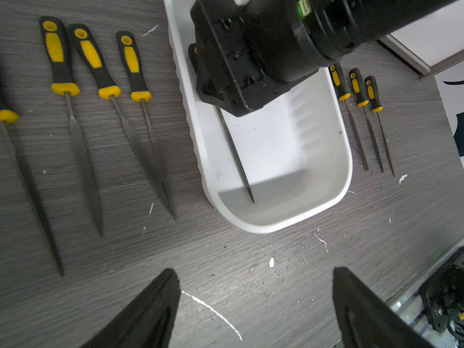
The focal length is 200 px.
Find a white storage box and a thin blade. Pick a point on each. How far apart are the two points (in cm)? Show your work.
White storage box: pixel (290, 140), depth ≈ 26.0 cm
Thin blade: pixel (80, 150), depth ≈ 16.3 cm
Gap across the image ≈ 19.6 cm
Depth gap = 26.0 - 16.3 = 9.7 cm
Straight-line distance = √(gap across the image² + depth gap²) = √(19.6² + 9.7²) = 21.9 cm
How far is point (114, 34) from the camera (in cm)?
19.1
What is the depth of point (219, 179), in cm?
20.6
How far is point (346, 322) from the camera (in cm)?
8.3
